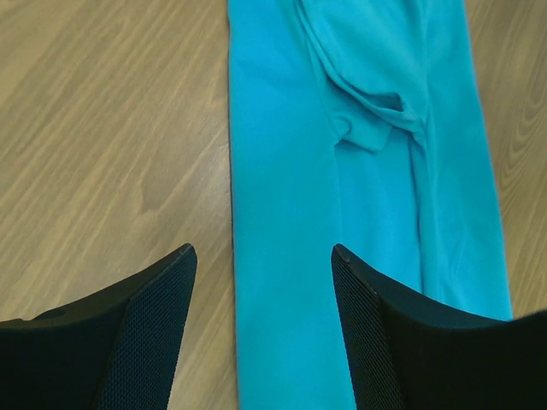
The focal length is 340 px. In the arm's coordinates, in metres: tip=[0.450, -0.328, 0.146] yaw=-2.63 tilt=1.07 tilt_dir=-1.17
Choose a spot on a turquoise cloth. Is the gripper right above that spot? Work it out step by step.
Turquoise cloth: pixel (360, 149)
Where the gripper would land: (236, 260)
Gap right in the picture ≈ 0.108 m
Gap up in the picture ≈ 0.099 m
Picture right, in the arm's axes = (cos(yaw), sin(yaw)) = (cos(-2.63), sin(-2.63)) = (-0.872, -0.490)
Picture up, in the arm's axes = (-sin(yaw), cos(yaw)) = (0.490, -0.872)
Move = gap right · picture right + gap up · picture up = 0.108 · (-0.872, -0.490) + 0.099 · (0.490, -0.872) = (-0.046, -0.139) m
Target = tip + move = (0.450, -0.328) + (-0.046, -0.139) = (0.404, -0.467) m
Length of the move = √((-0.046)² + (-0.139)²) = 0.146 m
Lined up (within 0.02 m)? 0.146 ≥ 0.02, so no
